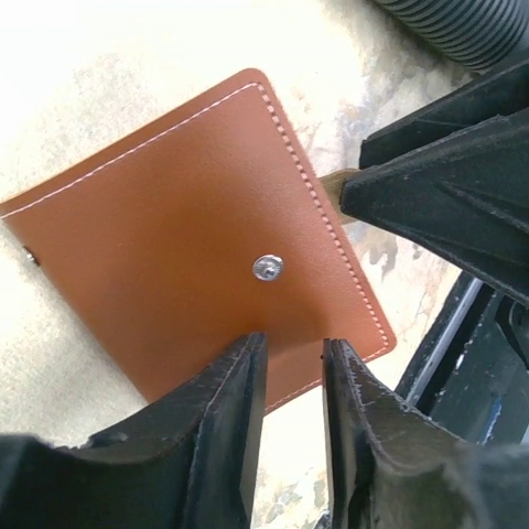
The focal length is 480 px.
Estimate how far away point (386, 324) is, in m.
0.159
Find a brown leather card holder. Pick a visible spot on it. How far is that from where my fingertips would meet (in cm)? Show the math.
Where the fingertips would meet: pixel (293, 346), depth ≈ 14.8 cm
Brown leather card holder: pixel (148, 228), depth ≈ 12.9 cm
Forward = object depth - fingertip depth = 12.9 - 14.8 = -1.9 cm
Right of the fingertips ≈ -3.9 cm
Down from the fingertips ≈ -3.5 cm
Straight-line distance = √(forward² + right² + down²) = √((-1.9)² + (-3.9)² + (-3.5)²) = 5.6 cm
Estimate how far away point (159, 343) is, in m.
0.144
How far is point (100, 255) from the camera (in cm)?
12.9
